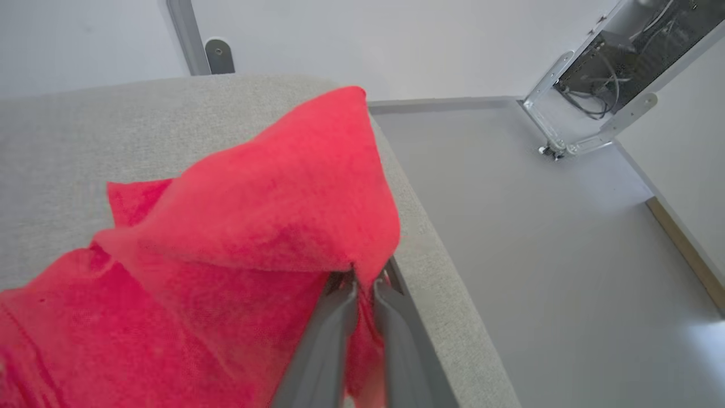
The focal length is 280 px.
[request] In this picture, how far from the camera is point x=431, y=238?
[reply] Roughly 27.2 centimeters.
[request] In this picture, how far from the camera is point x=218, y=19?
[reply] Roughly 48.3 centimeters.
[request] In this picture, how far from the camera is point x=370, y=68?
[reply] Roughly 68.7 centimeters.
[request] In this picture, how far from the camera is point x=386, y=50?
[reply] Roughly 66.0 centimeters.
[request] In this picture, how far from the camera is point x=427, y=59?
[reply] Roughly 72.6 centimeters.
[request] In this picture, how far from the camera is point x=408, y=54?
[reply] Roughly 69.0 centimeters.
